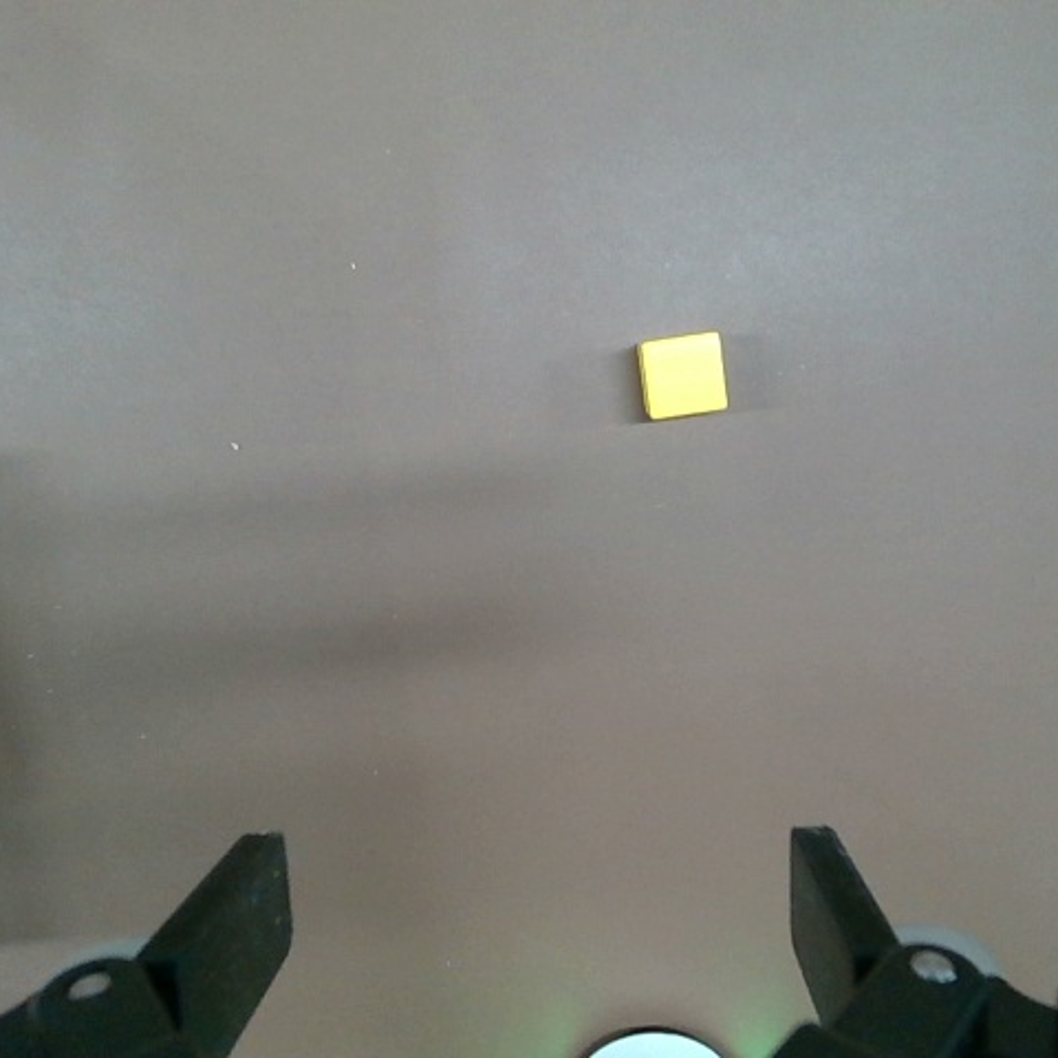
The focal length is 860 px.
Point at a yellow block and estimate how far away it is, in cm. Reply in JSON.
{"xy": [682, 369], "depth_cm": 53.9}
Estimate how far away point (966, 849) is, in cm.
66.7
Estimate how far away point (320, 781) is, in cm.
65.5
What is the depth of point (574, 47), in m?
0.55
